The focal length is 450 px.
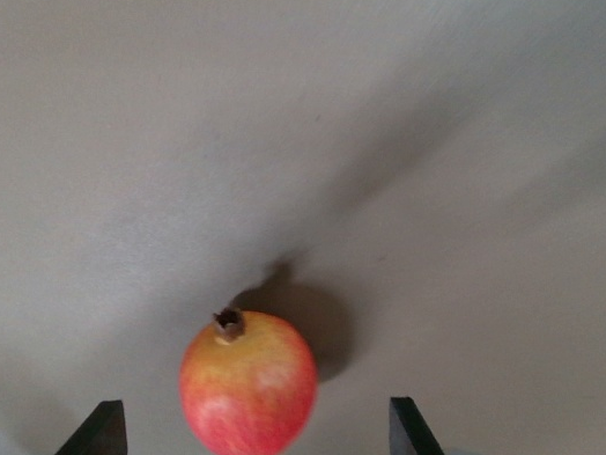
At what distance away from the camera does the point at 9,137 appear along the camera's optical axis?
258mm

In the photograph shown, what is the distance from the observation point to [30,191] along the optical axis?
0.268m

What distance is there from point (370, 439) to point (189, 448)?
5.33 inches

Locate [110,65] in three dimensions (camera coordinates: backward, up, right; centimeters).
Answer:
(-23.4, 8.5, -10.1)

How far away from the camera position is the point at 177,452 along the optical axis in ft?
1.065

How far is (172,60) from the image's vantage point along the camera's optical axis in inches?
8.96

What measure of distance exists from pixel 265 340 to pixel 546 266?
149mm

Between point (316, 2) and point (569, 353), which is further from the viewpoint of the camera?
point (569, 353)

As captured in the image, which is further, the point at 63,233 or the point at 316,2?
the point at 63,233

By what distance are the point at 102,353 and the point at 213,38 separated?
0.221m

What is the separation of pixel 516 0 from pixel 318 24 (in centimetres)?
8.5

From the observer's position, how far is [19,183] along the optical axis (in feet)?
0.878

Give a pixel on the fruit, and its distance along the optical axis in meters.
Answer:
[249,387], 0.212 meters

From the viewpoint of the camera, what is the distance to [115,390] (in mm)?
313

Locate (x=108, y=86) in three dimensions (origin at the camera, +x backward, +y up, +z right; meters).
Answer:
(-0.238, 0.076, -0.105)

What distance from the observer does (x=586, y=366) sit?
247 millimetres

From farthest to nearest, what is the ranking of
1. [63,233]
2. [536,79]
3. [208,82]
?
[63,233] > [208,82] > [536,79]

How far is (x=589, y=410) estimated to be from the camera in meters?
0.255
